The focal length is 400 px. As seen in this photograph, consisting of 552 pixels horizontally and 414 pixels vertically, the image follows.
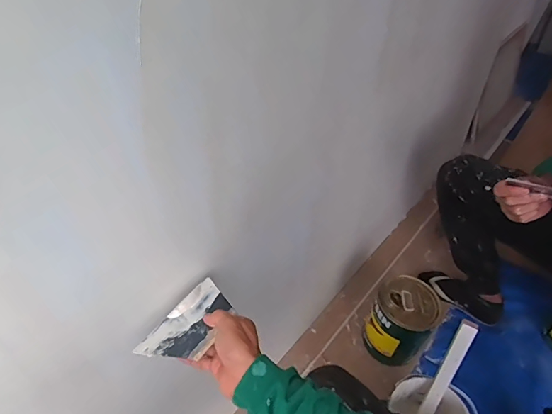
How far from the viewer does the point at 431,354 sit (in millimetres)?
1228

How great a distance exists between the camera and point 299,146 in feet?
2.487

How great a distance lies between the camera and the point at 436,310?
104.1cm

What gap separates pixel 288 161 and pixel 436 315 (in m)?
0.600

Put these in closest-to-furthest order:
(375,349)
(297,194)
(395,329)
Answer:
(297,194)
(395,329)
(375,349)

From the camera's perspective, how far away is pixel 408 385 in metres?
0.914

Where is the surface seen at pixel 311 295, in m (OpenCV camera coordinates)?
(0.089, 0.223, 1.007)

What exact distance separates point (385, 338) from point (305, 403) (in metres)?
0.713

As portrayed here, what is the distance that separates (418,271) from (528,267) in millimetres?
329

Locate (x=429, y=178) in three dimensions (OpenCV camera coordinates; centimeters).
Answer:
(64.4, -12.1, 168.7)

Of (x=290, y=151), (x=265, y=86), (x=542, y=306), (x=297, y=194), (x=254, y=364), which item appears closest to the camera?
(x=254, y=364)

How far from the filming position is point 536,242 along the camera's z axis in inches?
38.47

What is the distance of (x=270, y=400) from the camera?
42.7 cm

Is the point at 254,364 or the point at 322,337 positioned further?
the point at 322,337

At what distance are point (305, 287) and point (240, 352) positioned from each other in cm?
52.6

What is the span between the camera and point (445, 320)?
4.094ft

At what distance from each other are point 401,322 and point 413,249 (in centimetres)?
48.4

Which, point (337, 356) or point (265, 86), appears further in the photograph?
point (337, 356)

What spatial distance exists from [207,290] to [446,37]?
1035 millimetres

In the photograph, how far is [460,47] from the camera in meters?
1.343

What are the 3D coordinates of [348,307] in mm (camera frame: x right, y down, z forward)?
(232, 322, 1288)

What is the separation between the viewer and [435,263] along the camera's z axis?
141.3cm

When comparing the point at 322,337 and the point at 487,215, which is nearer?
the point at 487,215
